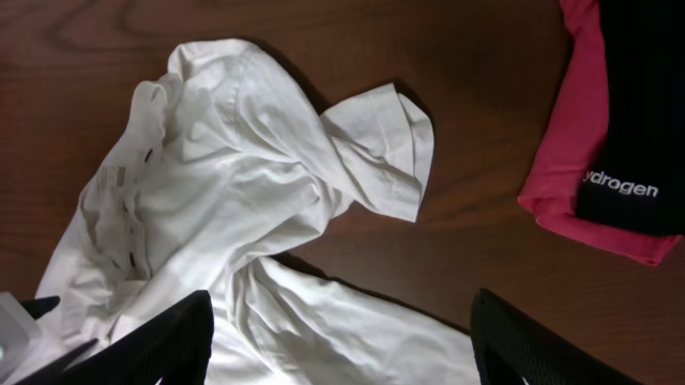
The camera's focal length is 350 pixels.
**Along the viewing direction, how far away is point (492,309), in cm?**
8.4cm

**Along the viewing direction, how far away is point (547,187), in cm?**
25.8cm

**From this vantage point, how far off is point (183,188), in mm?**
332mm

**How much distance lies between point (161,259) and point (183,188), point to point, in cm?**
7.1cm

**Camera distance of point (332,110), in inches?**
12.1in

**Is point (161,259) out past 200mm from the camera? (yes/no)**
yes

